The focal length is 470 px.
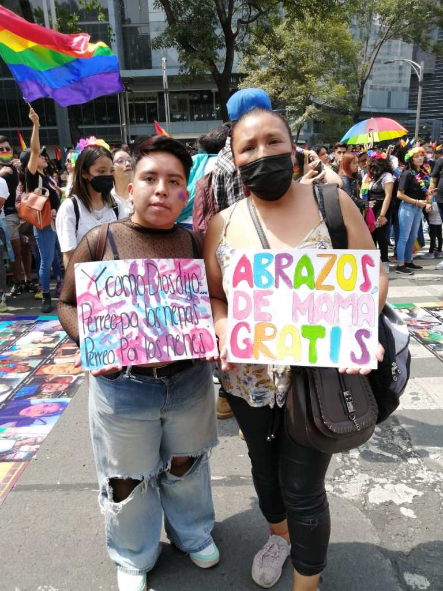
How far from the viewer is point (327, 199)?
1.65 metres

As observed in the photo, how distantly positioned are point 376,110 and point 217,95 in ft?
65.6

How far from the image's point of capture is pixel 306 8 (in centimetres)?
1264

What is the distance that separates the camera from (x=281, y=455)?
5.75 feet

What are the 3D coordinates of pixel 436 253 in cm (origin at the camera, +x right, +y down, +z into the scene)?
(405, -80, 880)

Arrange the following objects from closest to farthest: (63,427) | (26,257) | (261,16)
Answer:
(63,427)
(26,257)
(261,16)

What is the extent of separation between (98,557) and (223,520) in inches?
24.1

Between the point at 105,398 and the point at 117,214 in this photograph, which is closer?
the point at 105,398

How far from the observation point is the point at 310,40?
21.2m

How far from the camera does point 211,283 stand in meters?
1.83

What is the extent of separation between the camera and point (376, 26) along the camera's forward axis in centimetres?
2528

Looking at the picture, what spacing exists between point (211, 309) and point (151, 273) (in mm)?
273

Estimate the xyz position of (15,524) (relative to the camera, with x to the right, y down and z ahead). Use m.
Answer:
(-1.02, 1.13, 2.30)

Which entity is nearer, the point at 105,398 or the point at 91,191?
the point at 105,398

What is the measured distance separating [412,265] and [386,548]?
6320mm

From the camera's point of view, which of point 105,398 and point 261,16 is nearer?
point 105,398

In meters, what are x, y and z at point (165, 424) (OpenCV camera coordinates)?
(-0.22, 0.52, 1.87)

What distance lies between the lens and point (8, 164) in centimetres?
690

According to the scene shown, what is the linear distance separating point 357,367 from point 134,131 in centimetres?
3900

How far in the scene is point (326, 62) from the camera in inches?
862

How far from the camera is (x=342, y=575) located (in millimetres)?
1990

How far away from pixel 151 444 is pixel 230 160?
1742 millimetres

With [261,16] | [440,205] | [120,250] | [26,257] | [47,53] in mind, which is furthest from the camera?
[261,16]
